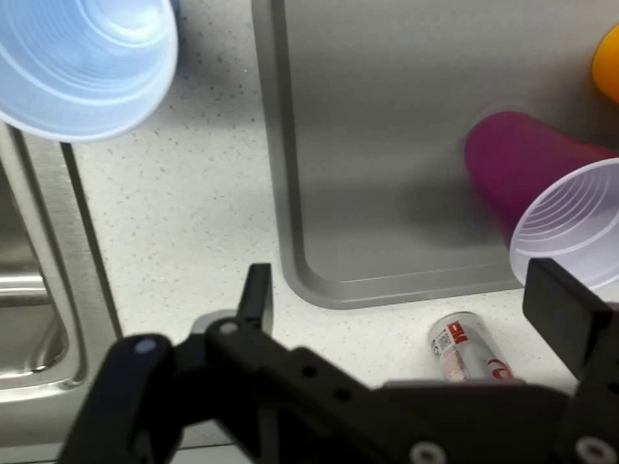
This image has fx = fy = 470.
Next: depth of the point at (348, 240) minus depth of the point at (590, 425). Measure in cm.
32.4 centimetres behind.
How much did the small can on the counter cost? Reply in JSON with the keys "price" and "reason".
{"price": null, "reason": "The photo doesn't show what the can cost."}
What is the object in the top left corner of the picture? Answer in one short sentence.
It is a light blue plastic cup.
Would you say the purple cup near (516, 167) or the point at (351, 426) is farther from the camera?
Probably the purple cup near (516, 167).
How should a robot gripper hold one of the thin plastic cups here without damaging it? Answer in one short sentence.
Grip it gently around the sides, since too much force could crush it.
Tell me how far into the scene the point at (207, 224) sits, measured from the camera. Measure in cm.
Maybe 38.0 centimetres.
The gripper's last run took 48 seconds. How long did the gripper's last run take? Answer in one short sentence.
The last run took 48 seconds.
